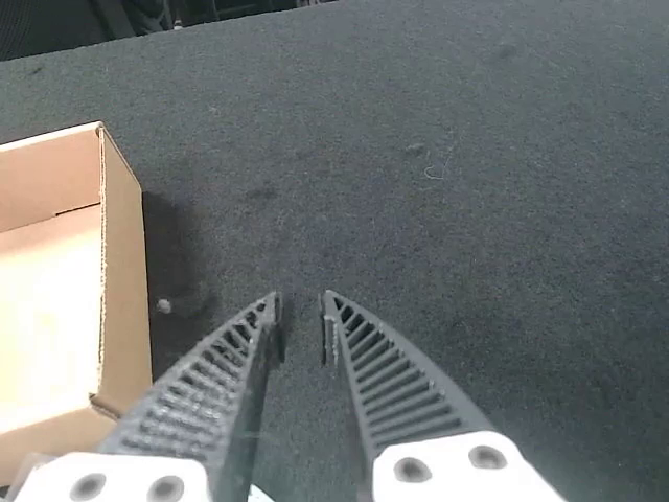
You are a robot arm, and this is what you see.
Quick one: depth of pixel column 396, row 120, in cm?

Along the camera's viewing axis, pixel column 396, row 120 is 28.0cm out.

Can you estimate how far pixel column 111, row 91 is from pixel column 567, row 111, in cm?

The Euclidean distance from pixel column 567, row 111 to pixel column 111, row 91 measures 29.0cm.

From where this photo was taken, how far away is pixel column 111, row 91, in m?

The depth of pixel column 111, row 91 is 0.325m.

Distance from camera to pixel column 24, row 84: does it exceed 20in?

No

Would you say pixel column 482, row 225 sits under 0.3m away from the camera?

Yes

